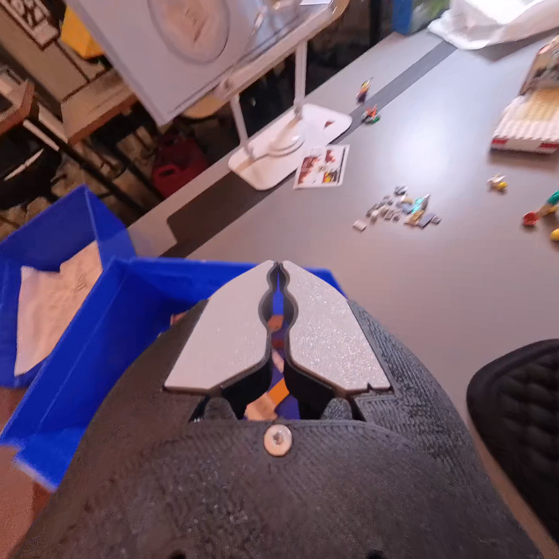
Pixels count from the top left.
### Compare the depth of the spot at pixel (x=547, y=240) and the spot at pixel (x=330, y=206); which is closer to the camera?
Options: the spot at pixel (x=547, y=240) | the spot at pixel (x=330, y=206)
the spot at pixel (x=547, y=240)

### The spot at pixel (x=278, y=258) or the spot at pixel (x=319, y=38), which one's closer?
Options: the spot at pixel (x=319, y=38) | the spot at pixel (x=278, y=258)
the spot at pixel (x=278, y=258)

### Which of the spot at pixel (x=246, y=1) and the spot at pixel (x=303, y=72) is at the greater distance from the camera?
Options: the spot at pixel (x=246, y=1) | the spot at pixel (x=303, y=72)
the spot at pixel (x=303, y=72)

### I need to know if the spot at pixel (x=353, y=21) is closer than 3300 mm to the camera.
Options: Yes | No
Yes

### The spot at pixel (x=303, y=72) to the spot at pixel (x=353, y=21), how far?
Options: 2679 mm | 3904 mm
2679 mm

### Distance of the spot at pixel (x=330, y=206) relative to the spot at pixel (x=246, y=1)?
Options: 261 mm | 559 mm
261 mm

